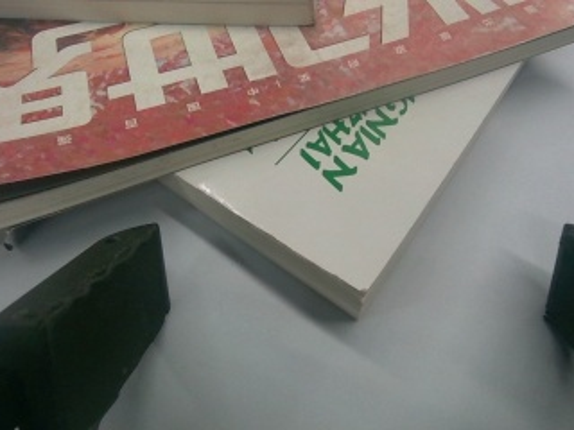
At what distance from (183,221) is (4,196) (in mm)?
38

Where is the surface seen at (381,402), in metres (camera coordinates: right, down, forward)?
(0.020, 0.041, 0.083)

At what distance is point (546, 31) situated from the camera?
9.6cm

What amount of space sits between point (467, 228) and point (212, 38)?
0.084m

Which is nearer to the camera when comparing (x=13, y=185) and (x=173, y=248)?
(x=13, y=185)

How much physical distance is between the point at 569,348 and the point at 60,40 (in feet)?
0.489

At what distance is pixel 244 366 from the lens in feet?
0.292

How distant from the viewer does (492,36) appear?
0.319 ft

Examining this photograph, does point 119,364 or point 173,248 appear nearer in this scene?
point 119,364

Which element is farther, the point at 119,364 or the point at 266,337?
the point at 266,337

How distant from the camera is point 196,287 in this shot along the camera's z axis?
9.9 centimetres

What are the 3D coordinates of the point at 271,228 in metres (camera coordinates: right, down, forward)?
(-0.003, 0.003, 0.083)

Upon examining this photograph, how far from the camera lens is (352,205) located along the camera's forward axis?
83 millimetres

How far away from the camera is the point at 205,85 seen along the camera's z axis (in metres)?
0.096

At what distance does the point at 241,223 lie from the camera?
0.088 meters

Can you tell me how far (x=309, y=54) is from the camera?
0.099m

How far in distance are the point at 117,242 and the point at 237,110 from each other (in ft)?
0.129

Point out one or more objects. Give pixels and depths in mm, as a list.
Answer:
- white book [338, 203]: 84 mm
- red magazine [167, 99]: 95 mm
